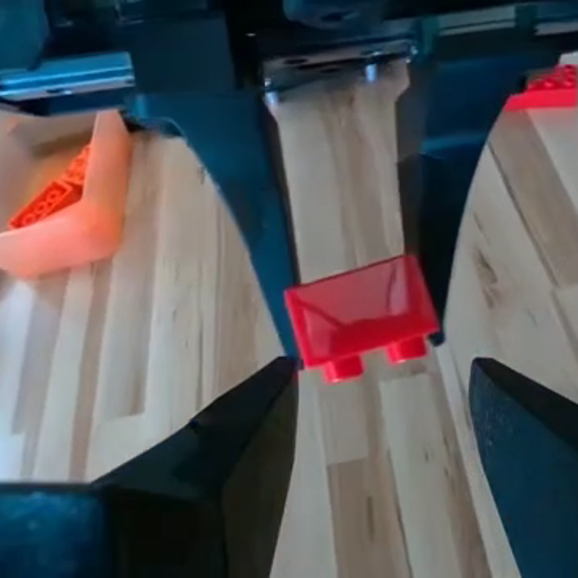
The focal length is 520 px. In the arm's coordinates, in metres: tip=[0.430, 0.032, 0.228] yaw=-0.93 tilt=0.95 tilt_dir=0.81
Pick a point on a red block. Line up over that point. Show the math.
Red block: pixel (362, 312)
Going straight down, the gripper lands at: (459, 545)
Offset right in the picture ≈ -0.005 m
Offset up in the picture ≈ 0.016 m
Picture right, in the arm's axes = (cos(yaw), sin(yaw)) = (cos(-0.93), sin(-0.93)) = (0.598, -0.802)
Picture up, in the arm's axes = (-sin(yaw), cos(yaw)) = (0.802, 0.598)
Move = offset right × picture right + offset up × picture up = -0.005 × (0.598, -0.802) + 0.016 × (0.802, 0.598) = (0.010, 0.014) m
Target = tip + move = (0.430, 0.032) + (0.010, 0.014) = (0.440, 0.046) m
Length of the move = √(0.010² + 0.014²) = 0.017 m
Lined up before the move (within 0.02 m)? 0.017 < 0.02, so yes
